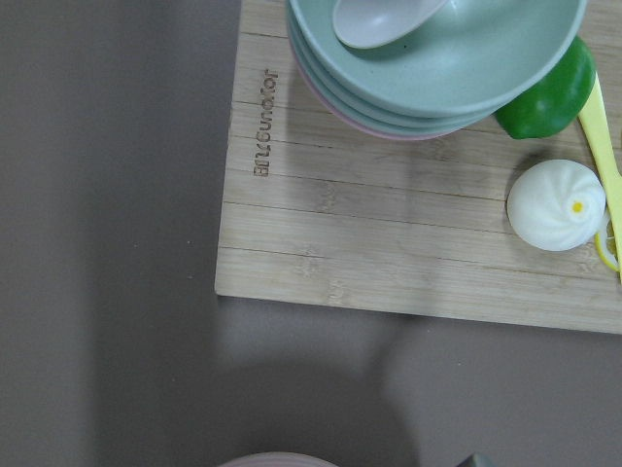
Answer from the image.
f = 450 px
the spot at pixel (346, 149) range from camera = 12.0 inches.
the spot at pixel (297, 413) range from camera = 13.2 inches.
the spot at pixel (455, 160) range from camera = 12.1 inches.
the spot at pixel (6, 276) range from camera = 12.6 inches.
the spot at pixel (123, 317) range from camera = 12.8 inches.
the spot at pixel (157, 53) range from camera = 12.3 inches.
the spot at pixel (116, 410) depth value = 13.0 inches.
